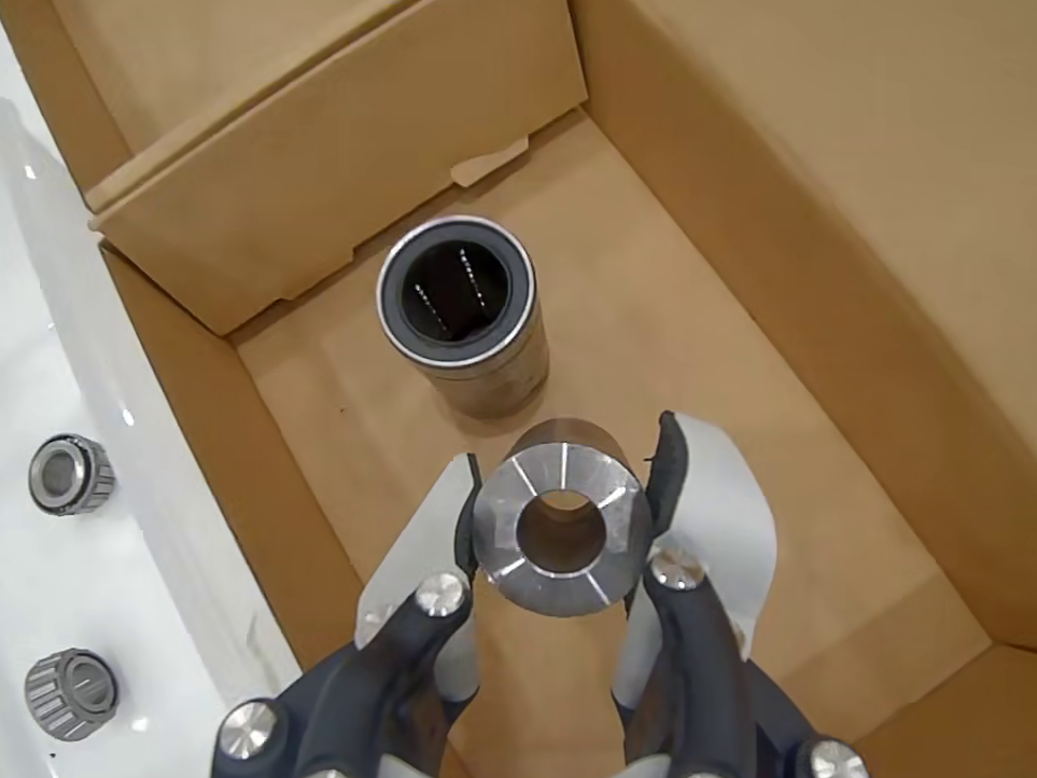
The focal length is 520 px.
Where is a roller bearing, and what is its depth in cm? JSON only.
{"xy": [72, 476], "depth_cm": 22.8}
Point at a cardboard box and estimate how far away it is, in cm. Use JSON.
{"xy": [835, 234], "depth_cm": 14.9}
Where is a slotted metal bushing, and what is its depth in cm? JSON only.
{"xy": [559, 593], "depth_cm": 11.0}
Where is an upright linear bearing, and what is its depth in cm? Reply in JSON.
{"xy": [460, 307], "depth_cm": 18.2}
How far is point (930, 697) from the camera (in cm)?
18.2
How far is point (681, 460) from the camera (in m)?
0.107
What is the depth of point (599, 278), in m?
0.223
